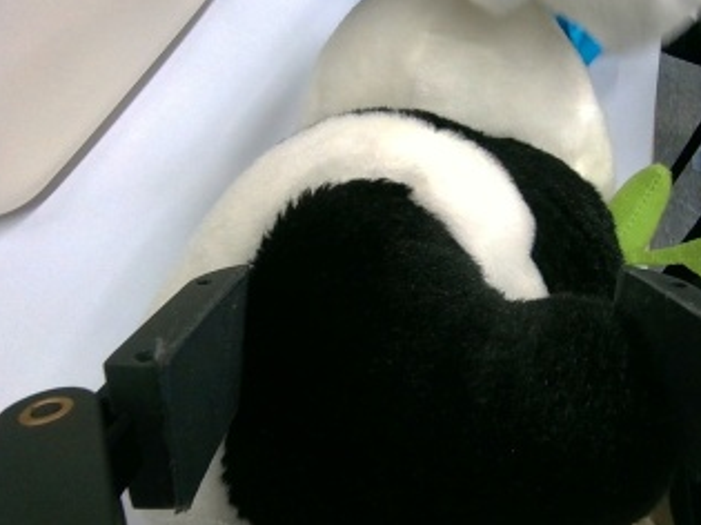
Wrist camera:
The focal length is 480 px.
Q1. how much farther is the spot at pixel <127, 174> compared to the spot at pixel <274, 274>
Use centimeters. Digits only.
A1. 15.9

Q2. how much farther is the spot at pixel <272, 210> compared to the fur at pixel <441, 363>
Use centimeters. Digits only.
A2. 2.4

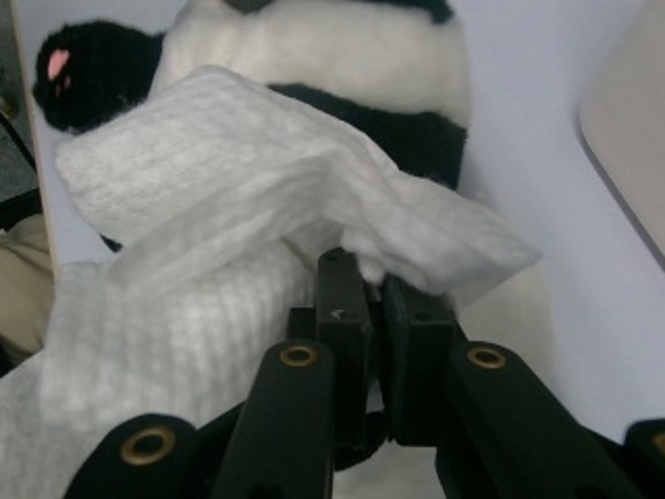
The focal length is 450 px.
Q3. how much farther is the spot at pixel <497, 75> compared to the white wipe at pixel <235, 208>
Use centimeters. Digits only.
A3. 17.3

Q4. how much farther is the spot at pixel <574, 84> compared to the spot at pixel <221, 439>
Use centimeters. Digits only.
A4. 20.4

